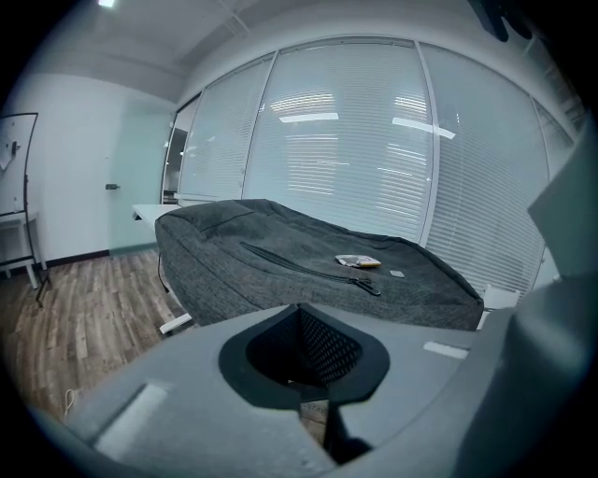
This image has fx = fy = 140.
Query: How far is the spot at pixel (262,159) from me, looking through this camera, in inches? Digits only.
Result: 34
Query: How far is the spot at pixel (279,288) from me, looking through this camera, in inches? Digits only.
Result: 5
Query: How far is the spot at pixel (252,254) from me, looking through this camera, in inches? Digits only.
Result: 6
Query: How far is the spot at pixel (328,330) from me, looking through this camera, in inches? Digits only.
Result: 3
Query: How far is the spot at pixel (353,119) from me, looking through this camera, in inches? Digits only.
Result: 24
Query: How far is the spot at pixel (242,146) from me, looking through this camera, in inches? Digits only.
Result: 36
